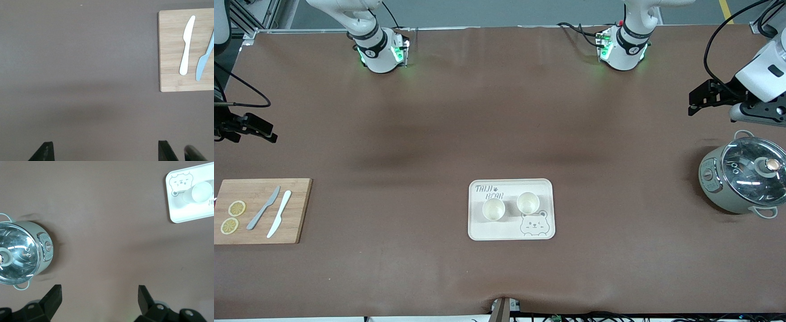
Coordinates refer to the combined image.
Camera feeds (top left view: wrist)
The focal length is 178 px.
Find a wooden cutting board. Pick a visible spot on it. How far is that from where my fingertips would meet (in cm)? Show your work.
Where the fingertips would meet: pixel (105, 143), depth: about 16.4 cm
Wooden cutting board: pixel (171, 73), depth: about 52.6 cm
Ahead = object depth - fingertip depth = 52.6 - 16.4 = 36.2 cm
Right of the fingertips: about 17.1 cm
Down from the fingertips: about -7.5 cm
Distance = sqrt(ahead^2 + right^2 + down^2) = sqrt(36.2^2 + 17.1^2 + (-7.5)^2) = 40.7 cm
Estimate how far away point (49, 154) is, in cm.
13.9
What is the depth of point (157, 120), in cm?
55.6
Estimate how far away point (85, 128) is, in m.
0.563
